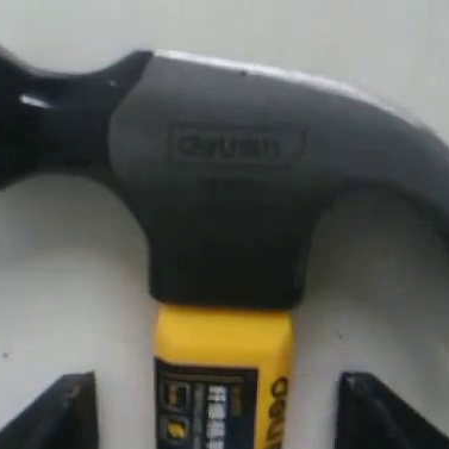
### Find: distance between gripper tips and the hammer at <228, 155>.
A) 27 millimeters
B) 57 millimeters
B

